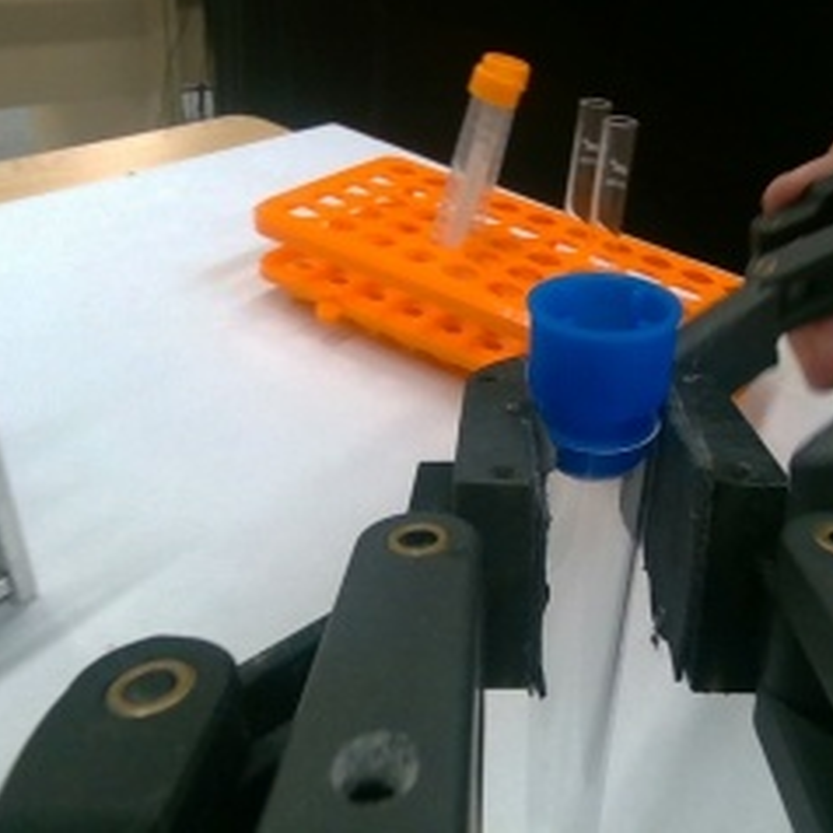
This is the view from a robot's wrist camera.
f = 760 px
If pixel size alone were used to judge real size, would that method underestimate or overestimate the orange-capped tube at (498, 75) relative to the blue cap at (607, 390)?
Underestimate.
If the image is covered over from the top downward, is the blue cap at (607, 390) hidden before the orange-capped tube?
No.
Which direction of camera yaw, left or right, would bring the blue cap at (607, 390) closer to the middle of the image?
Right.
